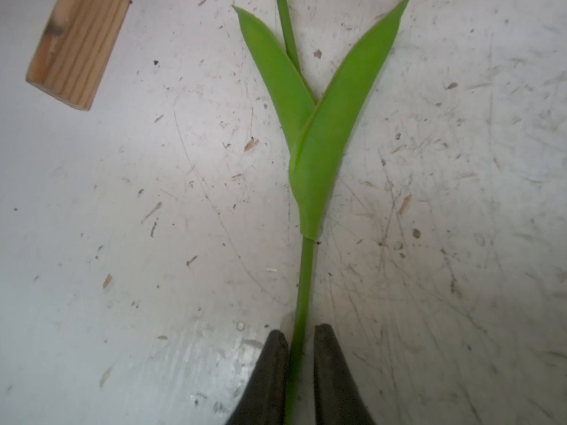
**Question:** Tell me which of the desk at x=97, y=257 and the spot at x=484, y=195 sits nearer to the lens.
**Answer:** The spot at x=484, y=195

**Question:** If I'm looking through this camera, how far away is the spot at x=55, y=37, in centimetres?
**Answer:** 12.5 cm

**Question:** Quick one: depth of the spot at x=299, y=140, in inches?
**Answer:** 3.9 in

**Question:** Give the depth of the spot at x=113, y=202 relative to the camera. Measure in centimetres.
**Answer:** 12.8 cm

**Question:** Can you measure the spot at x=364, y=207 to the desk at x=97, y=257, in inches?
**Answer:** 5.2 in

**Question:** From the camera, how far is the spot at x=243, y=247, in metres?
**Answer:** 0.110 m

